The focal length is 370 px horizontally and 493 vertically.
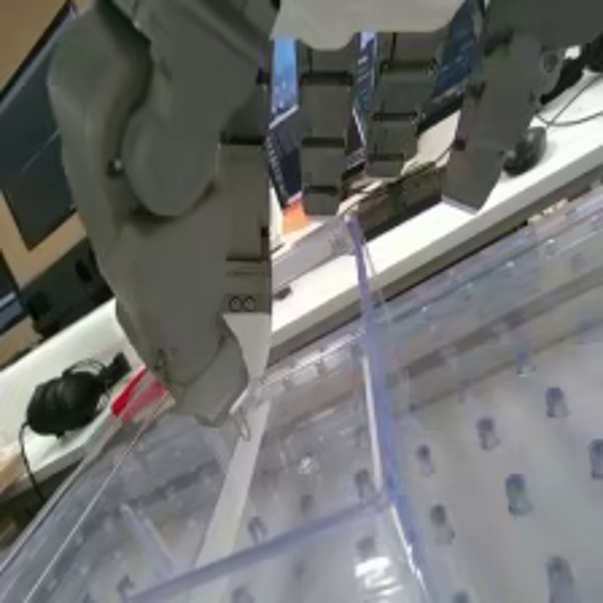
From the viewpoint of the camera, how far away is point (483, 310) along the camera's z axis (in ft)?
0.64

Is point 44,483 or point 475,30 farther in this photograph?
point 475,30

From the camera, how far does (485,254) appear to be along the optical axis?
243 millimetres

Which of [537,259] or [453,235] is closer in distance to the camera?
[537,259]

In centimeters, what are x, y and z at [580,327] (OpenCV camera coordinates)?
(11.3, 0.8, 15.1)

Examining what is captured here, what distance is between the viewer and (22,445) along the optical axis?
66.8 cm

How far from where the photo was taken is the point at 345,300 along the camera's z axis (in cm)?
54.4

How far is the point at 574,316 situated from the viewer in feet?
0.52

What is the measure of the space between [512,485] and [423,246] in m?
0.44

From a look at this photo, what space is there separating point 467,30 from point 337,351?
0.76 m

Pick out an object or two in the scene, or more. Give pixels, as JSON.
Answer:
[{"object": "clear container", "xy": [372, 391]}, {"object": "paper clip", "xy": [243, 426]}]

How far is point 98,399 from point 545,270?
80.9cm

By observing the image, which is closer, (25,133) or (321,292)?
(321,292)

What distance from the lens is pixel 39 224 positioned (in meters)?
1.17

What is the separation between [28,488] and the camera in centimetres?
67.4

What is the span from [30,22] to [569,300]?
3.38 meters

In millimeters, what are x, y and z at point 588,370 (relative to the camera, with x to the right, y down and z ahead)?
(102, 19, 132)

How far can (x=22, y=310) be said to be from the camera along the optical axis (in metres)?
1.22
